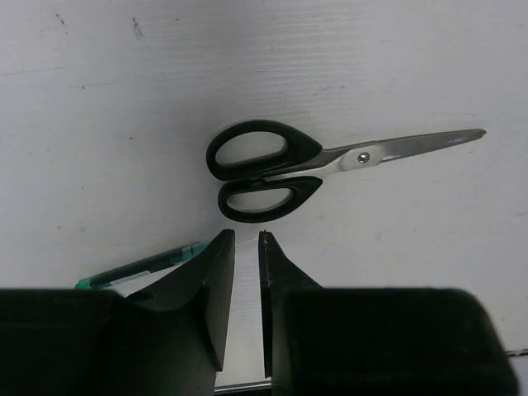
In the left-right direction, how far is the pen at pixel x=173, y=257 from the fingers, in centimetres? No need to be exact.
5 centimeters to the left
Does the hand's line of travel pass the scissors at pixel x=298, y=168 at a distance of 4 centimeters or less?
Yes
How far is the scissors at pixel x=298, y=168 from where the picture was taken, in centimetres? No need to be exact.
18 centimeters
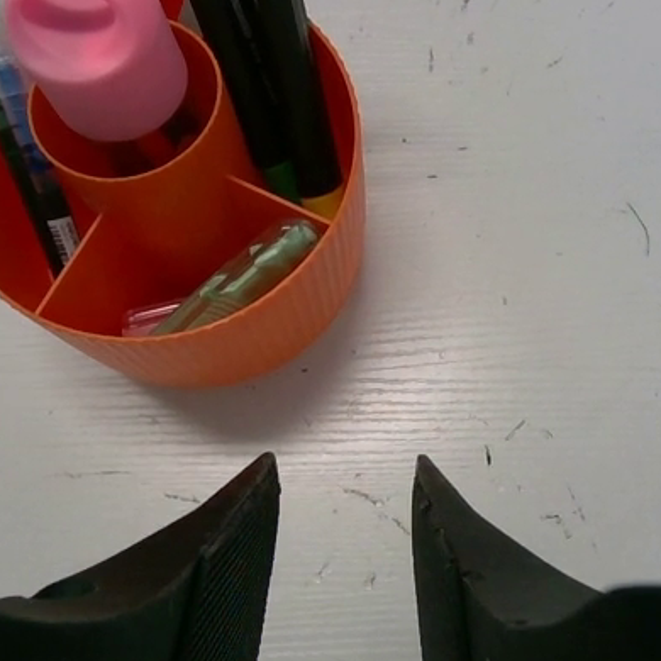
In the left-right direction, how far is the pink marker at pixel x=94, y=39 from the fingers, in centimetres? No need to be exact.
7 centimeters to the left
How far is the pink marker at pixel x=94, y=39 from where the picture was taken, in centimetres? No need to be exact.
18 centimeters
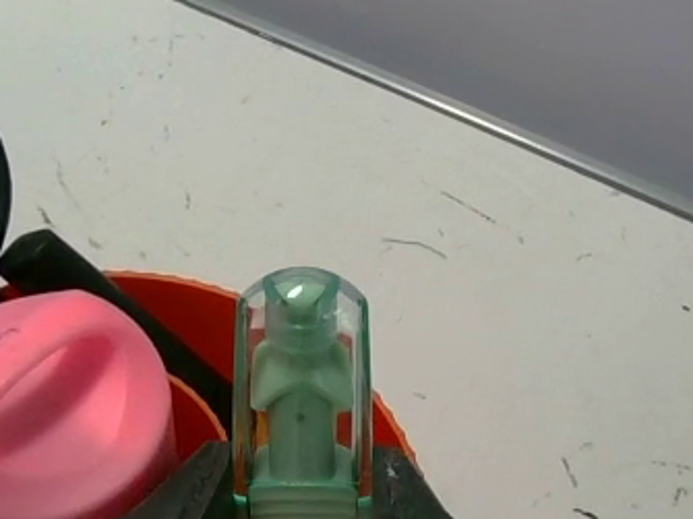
How far is the green marker at pixel x=300, y=327 from where the picture was taken, in centimetres? No need to be exact.
12 centimeters
